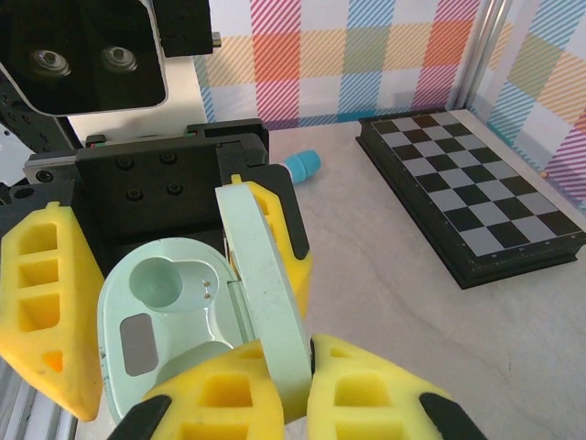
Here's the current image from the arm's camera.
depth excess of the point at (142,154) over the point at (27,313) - 39 millimetres
